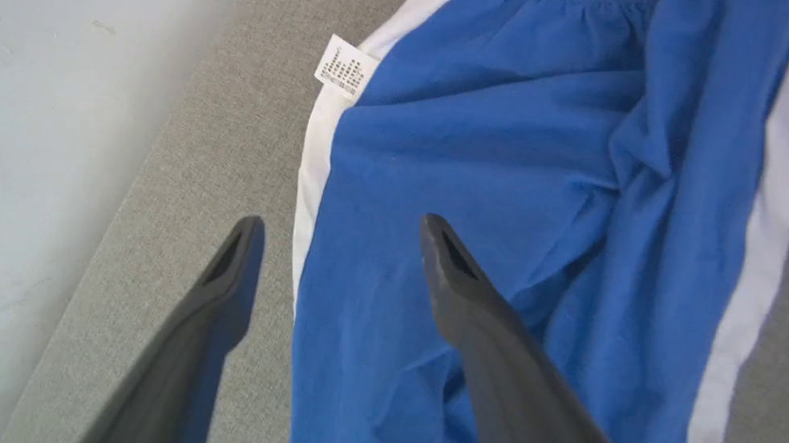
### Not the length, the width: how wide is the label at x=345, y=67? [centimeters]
2.3 cm

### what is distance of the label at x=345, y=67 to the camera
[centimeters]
21.3 cm

